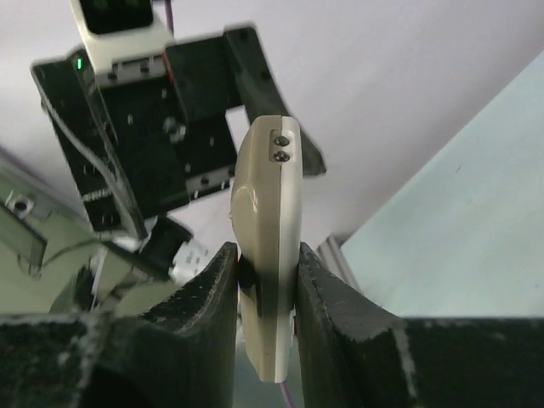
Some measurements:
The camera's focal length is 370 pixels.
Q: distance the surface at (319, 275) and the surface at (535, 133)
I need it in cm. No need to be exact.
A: 63 cm
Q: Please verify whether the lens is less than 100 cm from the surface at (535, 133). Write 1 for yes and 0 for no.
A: 1
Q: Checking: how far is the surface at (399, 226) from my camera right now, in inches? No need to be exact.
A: 27 in
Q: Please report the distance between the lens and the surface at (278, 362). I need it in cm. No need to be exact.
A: 13 cm
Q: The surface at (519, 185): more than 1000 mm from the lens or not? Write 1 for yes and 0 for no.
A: 0
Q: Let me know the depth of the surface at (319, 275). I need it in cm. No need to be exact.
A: 10 cm
